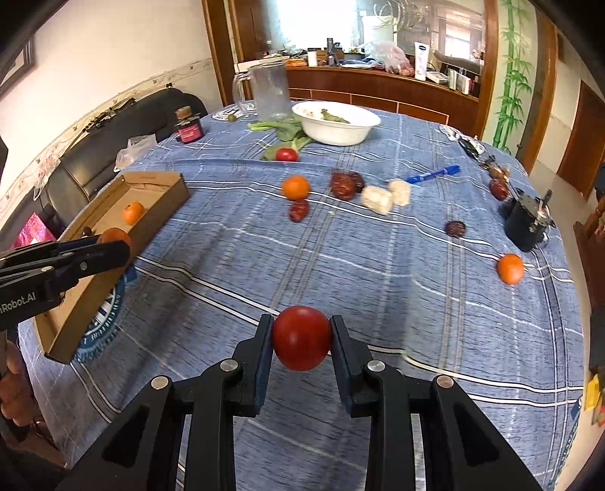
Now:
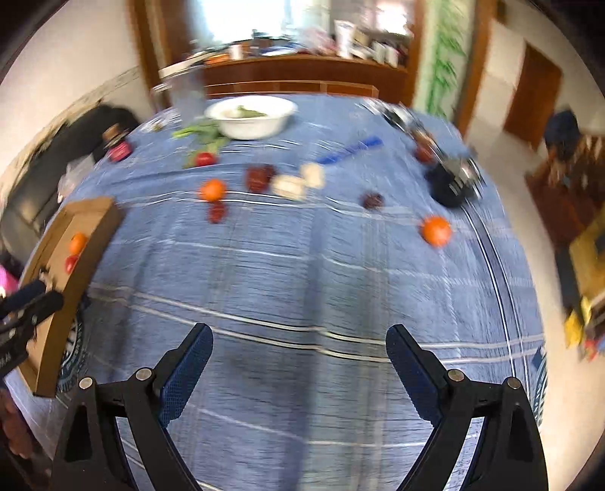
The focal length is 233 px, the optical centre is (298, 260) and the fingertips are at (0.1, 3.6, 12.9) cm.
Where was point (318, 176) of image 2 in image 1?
[404, 193]
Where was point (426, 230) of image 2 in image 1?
[501, 266]
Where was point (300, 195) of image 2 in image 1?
[386, 210]
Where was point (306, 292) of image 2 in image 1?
[388, 311]
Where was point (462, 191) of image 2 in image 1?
[535, 233]
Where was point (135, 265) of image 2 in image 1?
[197, 248]
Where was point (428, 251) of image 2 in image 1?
[501, 287]
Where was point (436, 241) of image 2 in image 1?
[509, 278]
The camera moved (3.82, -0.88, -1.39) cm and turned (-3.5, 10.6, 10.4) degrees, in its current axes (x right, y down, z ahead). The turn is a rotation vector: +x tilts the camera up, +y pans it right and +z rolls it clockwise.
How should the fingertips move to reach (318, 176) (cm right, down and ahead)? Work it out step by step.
Same point in image 1: (404, 193)
Lens distortion: too large to triangulate
Estimated depth ≈ 27.2 cm
Right of the camera ≈ 2.4 cm
Down from the camera ≈ -10.4 cm
From the fingertips = (right, down, depth) - fingertips = (2.4, -10.4, 27.2) - (0.1, 3.6, 12.9) = (2.3, -14.0, 14.3) cm
Between the fingers? no
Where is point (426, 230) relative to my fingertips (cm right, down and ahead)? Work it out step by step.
Same point in image 1: (501, 266)
Lens distortion: too large to triangulate
Estimated depth ≈ 22.3 cm
Right of the camera ≈ 13.8 cm
Down from the camera ≈ -3.2 cm
From the fingertips = (right, down, depth) - fingertips = (13.8, -3.2, 22.3) - (0.1, 3.6, 12.9) = (13.7, -6.8, 9.4) cm
Between the fingers? no
